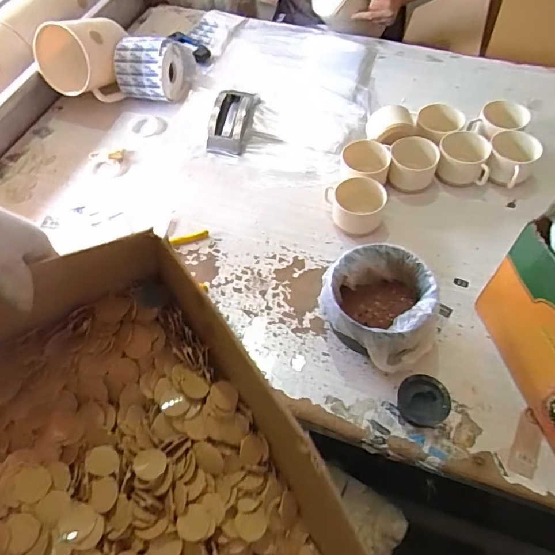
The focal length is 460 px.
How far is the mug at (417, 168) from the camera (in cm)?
85.9
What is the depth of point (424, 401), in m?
0.620
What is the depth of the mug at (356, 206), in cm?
82.0
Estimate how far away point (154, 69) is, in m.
0.974
